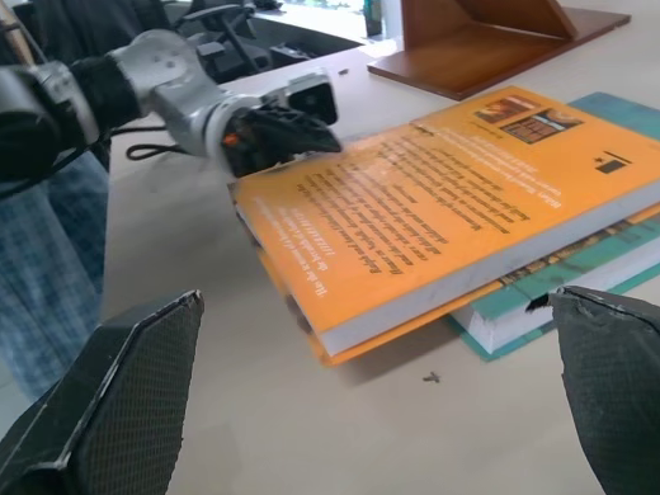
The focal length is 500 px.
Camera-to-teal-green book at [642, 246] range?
26.2 centimeters
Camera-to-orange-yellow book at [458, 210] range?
27.9 centimeters
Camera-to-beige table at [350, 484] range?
21.6 centimeters
